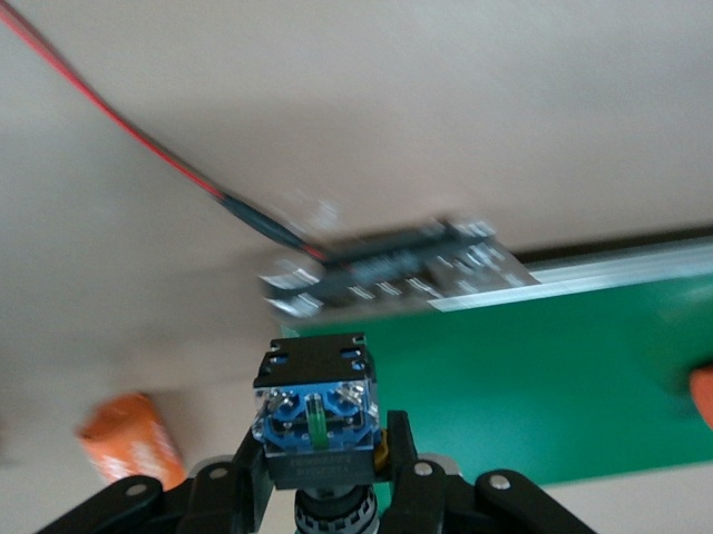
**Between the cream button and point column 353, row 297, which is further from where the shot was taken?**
no cream button visible

**Can you tell how far point column 563, row 438 is from the camera, in millimetres? Just the number.**
262

**Is the gap between the camera and the black-bodied green-capped button smaller than 300 mm?**
yep

